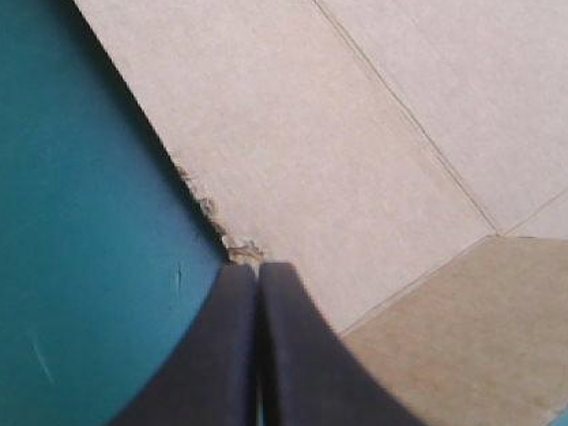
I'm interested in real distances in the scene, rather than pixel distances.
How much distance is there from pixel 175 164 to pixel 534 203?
132 millimetres

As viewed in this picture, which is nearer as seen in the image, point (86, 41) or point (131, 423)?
point (131, 423)

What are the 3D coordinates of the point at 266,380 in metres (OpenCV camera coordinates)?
(-0.003, 0.024, 0.100)

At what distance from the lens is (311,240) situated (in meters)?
0.244

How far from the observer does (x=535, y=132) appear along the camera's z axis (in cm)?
26.2

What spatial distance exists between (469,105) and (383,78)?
3.5cm

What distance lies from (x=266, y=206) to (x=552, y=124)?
0.115 meters

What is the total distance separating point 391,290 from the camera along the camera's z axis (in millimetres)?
240

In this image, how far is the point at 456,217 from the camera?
250 millimetres

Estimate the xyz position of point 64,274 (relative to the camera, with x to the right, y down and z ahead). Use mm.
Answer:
(-77, 21, 236)

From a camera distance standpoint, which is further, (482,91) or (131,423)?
(482,91)

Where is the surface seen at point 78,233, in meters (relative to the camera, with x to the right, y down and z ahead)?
(-0.074, 0.007, 0.241)

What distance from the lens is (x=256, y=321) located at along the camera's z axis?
0.100 m

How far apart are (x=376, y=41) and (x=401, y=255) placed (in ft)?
0.288

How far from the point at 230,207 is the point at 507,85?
0.120 metres

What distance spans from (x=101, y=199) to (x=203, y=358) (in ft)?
0.554

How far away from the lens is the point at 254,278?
11.0 centimetres

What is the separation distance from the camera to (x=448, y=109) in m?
0.263

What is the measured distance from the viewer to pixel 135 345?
0.757ft

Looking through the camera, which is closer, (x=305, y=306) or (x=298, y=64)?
(x=305, y=306)

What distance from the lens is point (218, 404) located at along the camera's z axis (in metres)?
0.077
